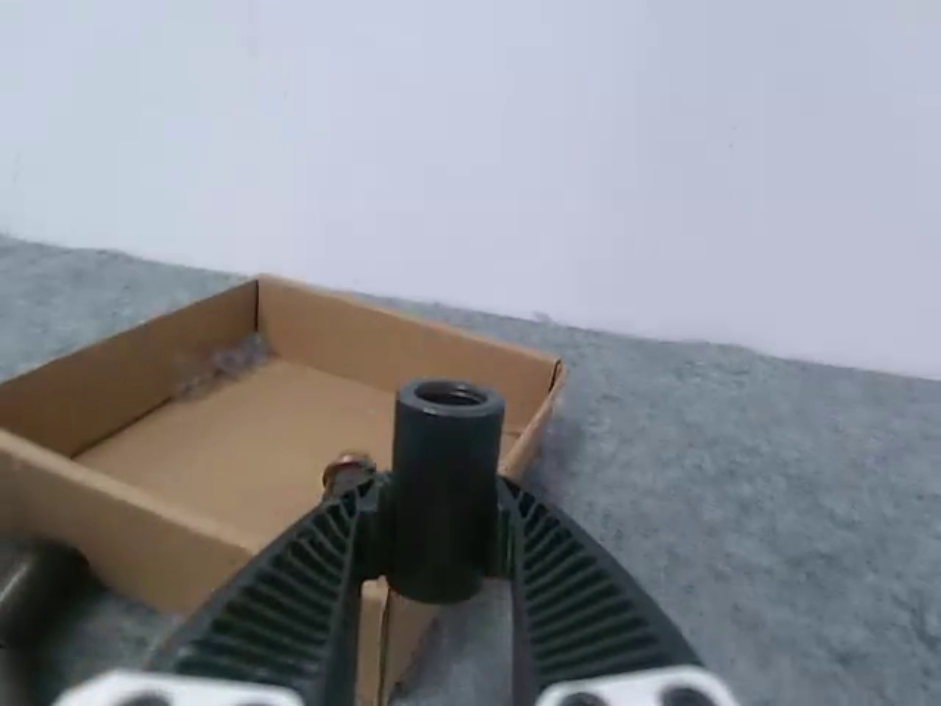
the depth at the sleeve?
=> It's 11.3cm away.
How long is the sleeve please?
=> My estimate is 4.0cm.
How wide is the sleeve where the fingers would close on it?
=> Best guess: 1.9cm.
